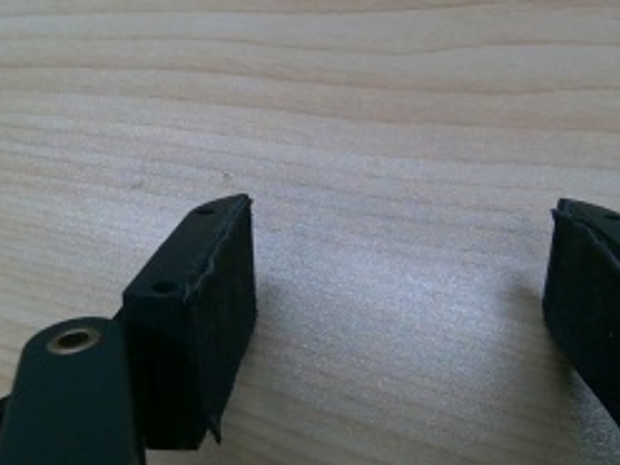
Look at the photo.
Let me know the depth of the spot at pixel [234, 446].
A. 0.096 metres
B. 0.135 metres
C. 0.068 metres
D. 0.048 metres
A.
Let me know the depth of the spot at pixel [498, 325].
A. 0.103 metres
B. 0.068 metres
A.
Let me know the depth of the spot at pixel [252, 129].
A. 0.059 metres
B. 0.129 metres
B.
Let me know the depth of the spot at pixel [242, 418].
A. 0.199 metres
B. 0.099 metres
B.
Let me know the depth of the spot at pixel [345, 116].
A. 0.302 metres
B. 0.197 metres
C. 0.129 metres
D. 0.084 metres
C.
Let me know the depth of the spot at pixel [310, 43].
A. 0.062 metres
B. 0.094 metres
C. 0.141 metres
C.
